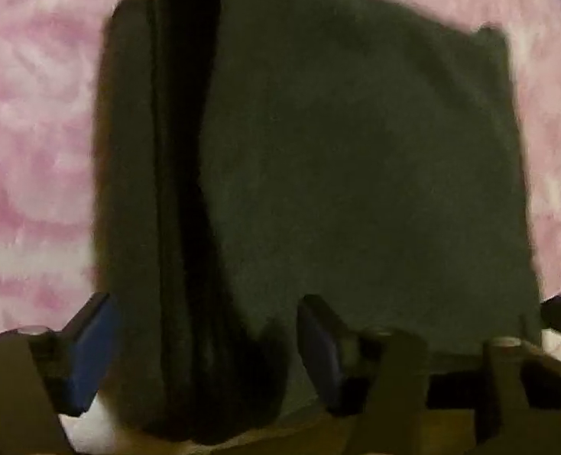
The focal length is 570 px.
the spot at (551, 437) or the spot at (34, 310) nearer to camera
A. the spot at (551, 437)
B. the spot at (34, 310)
A.
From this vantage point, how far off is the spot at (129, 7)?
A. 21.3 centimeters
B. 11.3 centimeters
A.
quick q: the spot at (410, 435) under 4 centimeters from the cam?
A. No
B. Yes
A.
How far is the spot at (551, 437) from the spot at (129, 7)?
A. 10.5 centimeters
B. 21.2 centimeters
B.
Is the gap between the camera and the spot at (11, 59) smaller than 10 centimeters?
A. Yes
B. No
B.
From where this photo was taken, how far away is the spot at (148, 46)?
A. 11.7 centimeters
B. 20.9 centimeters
B.
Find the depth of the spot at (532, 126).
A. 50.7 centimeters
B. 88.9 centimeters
A.
